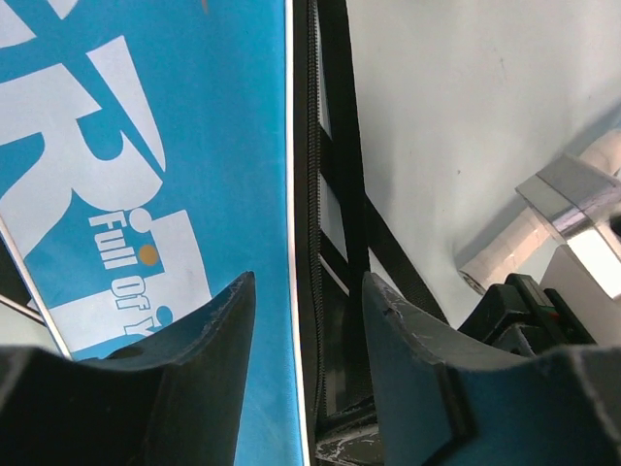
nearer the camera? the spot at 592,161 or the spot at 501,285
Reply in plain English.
Comparing the spot at 592,161 with the spot at 501,285, the nearer to the camera is the spot at 501,285.
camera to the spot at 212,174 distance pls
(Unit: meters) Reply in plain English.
Along the camera's viewing axis, the spot at 212,174 is 0.191 m out.
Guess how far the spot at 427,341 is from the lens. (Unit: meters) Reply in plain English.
The distance between the lens and the spot at 427,341 is 0.081 m.
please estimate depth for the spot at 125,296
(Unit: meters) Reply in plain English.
The range from the camera to the spot at 125,296 is 0.212 m.
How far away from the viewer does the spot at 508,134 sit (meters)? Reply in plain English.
The camera sees the spot at 508,134 at a depth of 0.283 m.
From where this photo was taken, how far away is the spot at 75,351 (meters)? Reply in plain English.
The z-distance from the camera to the spot at 75,351 is 0.215 m.
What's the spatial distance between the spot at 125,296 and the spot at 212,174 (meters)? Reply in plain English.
The spot at 125,296 and the spot at 212,174 are 0.087 m apart.
